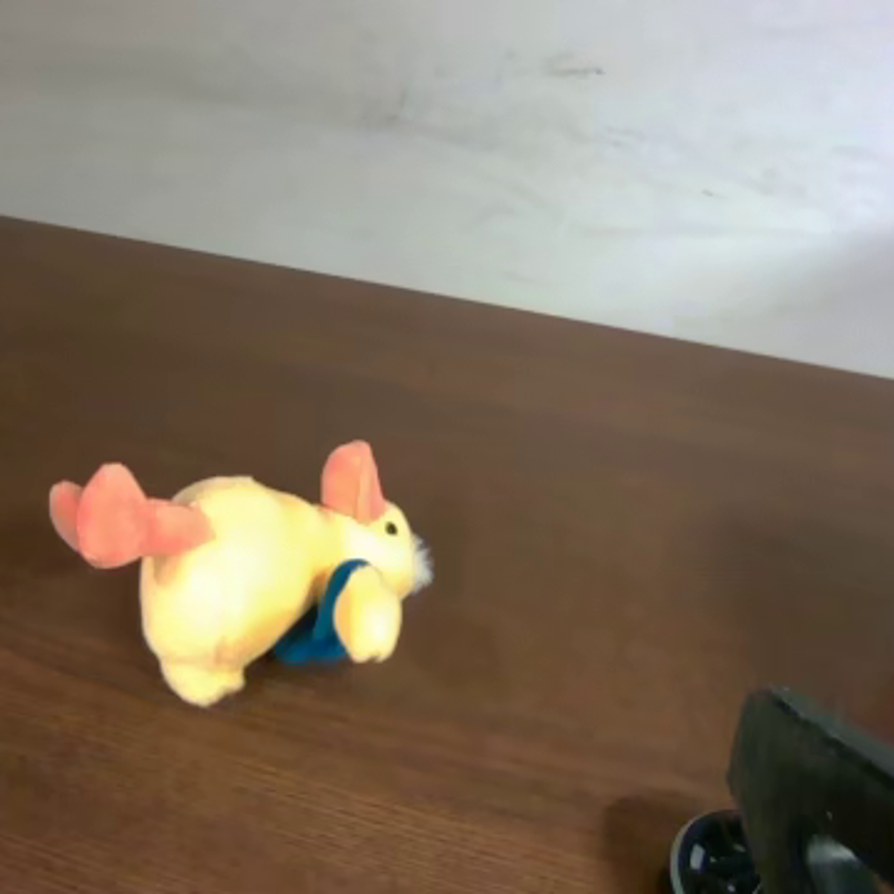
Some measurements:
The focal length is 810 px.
> What's the image-vertical offset of the black wheel near (708,853) from the gripper's line in the wrist camera?
[A] up: 0.14 m
[B] down: 0.14 m
[B]
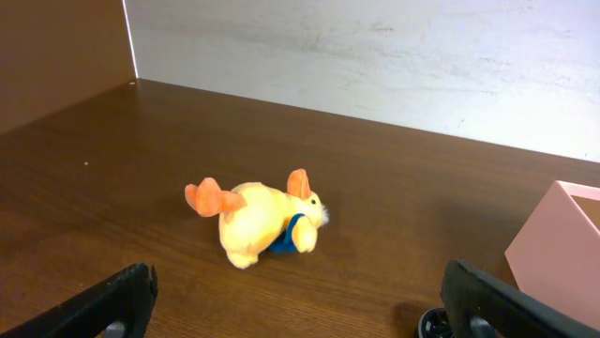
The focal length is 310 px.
> What's the image-vertical offset of the small black wheel near (433,323) from the gripper's line in the wrist camera?
[A] up: 0.14 m
[B] down: 0.14 m
[B]
